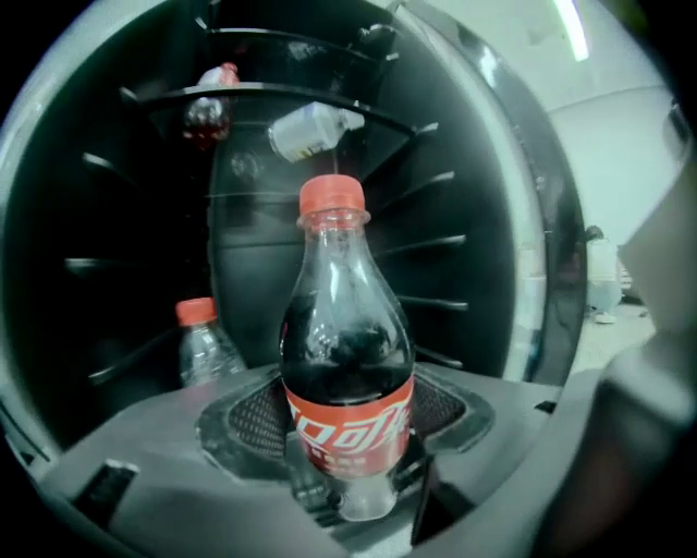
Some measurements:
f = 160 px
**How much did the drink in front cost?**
Can't tell from the photo.

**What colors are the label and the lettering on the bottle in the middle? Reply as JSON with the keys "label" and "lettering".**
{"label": "red", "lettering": "white"}

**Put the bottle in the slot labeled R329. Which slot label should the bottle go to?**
Slot R329.

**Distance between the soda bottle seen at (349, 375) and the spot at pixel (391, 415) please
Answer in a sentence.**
The soda bottle seen at (349, 375) and the spot at pixel (391, 415) are 3.6 cm apart.

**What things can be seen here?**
There are several plastic bottles, a black ribbed compartment and a grey surface with dark mesh pads.

